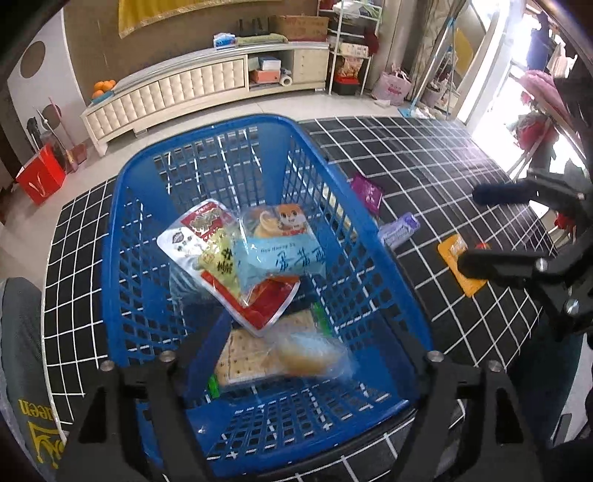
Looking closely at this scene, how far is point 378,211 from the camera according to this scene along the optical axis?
29.0cm

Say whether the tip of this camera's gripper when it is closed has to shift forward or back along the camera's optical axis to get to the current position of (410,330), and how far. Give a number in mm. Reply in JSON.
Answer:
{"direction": "back", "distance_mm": 19}

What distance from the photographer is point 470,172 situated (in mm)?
404

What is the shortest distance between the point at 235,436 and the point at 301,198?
0.706 ft

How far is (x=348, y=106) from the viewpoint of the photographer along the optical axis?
1.368 meters

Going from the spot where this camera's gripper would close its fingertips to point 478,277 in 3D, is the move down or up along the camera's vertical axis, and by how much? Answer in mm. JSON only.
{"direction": "up", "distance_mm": 20}

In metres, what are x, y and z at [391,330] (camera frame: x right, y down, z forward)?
(0.040, 0.036, 0.090)

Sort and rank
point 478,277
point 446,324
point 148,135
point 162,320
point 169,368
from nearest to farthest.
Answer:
point 169,368 < point 478,277 < point 162,320 < point 446,324 < point 148,135

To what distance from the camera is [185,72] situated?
3.072ft

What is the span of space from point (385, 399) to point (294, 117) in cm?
144.1

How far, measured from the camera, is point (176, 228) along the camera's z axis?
20.5cm

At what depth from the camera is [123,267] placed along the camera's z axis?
0.434ft

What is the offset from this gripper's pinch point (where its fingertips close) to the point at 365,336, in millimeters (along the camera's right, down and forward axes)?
(51, 34, 34)

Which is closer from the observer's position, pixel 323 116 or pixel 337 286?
pixel 337 286

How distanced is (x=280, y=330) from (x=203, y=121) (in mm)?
1441

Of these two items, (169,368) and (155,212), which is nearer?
(169,368)

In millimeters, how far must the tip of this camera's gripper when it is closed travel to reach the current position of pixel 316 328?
101

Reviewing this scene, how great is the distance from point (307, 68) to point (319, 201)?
1.650 meters

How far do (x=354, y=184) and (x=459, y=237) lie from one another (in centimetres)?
19.2

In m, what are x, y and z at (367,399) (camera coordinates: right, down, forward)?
(0.040, 0.090, 0.109)

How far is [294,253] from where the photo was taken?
19.5 cm

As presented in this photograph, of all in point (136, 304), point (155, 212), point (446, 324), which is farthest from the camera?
point (446, 324)

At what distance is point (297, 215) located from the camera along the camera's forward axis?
8.64 inches

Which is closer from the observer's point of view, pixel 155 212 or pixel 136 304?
pixel 136 304

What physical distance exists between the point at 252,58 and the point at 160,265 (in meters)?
1.552

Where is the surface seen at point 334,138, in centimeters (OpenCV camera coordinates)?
(6.6, -21.4, 40.1)

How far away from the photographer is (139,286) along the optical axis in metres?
0.146
